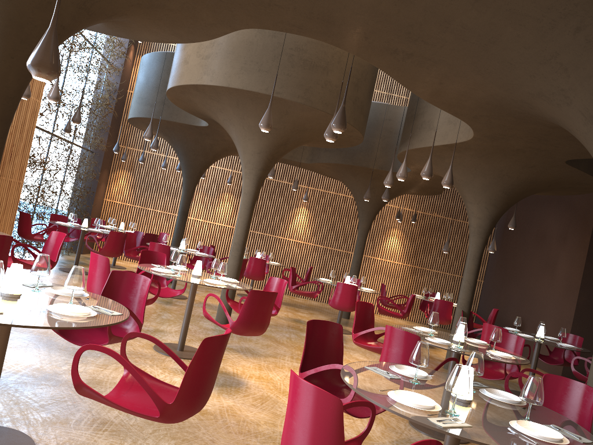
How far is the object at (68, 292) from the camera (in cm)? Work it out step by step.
Endpoints: (44, 289), (89, 295)
Actual span ≈ 36.8 cm
Span in the image = √((89 − 44)² + (295 − 289)²) = 45 px
Focal length ≈ 510 px
Distance = focal length × actual span / span in the image = 510 × 36.8 / 45 = 417.1 cm
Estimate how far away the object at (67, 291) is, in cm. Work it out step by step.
Endpoints: (51, 289), (88, 294)
Actual span ≈ 31.0 cm
Span in the image = √((88 − 51)² + (294 − 289)²) = 37 px
Distance = focal length × actual span / span in the image = 510 × 31.0 / 37 = 427.3 cm
